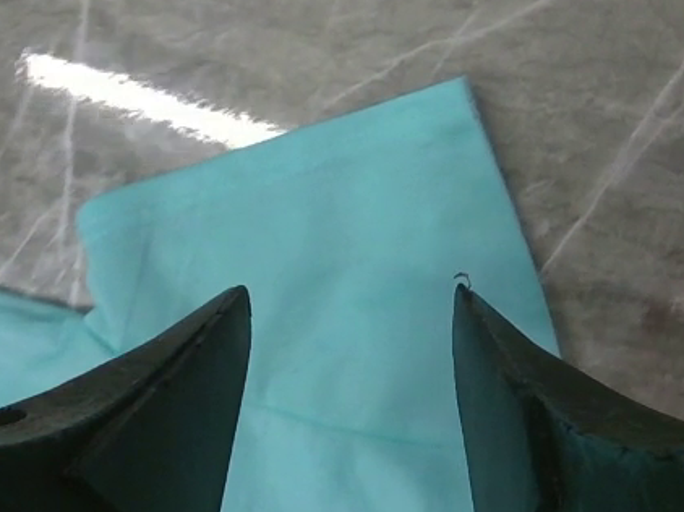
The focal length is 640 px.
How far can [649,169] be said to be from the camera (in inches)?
8.57

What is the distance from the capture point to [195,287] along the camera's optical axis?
0.809 feet

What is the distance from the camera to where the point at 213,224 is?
0.243 meters

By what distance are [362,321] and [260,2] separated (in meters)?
0.123

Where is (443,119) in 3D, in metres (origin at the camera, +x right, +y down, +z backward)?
(0.036, -0.049, -0.224)

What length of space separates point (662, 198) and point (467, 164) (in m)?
0.069

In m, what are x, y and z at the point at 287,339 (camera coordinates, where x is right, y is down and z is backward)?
(-0.020, 0.031, -0.244)

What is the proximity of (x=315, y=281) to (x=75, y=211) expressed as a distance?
98mm

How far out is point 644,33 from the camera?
0.212 metres

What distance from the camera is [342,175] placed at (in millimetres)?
233

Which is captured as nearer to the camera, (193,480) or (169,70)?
(193,480)

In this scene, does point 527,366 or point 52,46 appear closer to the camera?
point 527,366

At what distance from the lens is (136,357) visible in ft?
0.339

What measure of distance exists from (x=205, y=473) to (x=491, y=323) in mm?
57

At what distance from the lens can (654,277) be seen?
222 millimetres

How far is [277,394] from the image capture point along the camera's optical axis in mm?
248

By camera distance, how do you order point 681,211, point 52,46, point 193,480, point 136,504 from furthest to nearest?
point 52,46
point 681,211
point 193,480
point 136,504

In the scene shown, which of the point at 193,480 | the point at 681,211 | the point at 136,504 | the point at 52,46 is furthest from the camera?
the point at 52,46

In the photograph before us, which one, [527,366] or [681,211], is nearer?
[527,366]

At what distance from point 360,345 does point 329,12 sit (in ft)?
0.403

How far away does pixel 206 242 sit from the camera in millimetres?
244

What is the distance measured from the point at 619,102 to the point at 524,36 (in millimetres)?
41

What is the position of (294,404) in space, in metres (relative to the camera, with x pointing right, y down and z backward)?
(-0.018, 0.056, -0.247)
